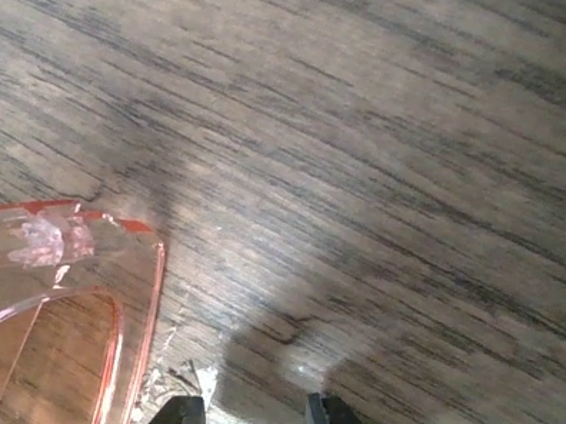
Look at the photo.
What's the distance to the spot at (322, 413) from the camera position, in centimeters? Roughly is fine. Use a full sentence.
The range from the camera to the spot at (322, 413) is 9 cm.
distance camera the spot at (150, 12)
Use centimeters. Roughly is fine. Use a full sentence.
The camera sees the spot at (150, 12) at a depth of 9 cm.
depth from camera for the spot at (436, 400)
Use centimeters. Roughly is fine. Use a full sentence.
Measured from the camera, the spot at (436, 400) is 9 cm away.
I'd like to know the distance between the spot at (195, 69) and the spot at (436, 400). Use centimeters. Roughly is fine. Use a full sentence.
As the crow flies, the spot at (195, 69) to the spot at (436, 400) is 7 cm.
